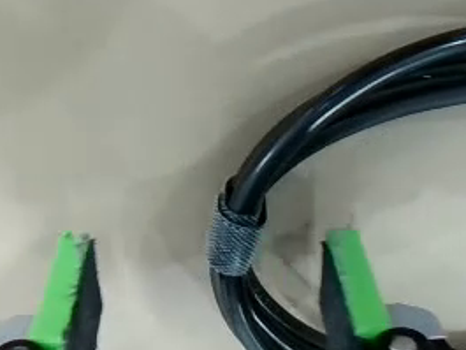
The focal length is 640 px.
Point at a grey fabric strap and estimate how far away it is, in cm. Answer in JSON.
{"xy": [234, 234], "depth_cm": 13.6}
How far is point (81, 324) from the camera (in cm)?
12.3
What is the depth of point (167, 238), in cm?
15.8
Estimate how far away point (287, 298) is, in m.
0.164
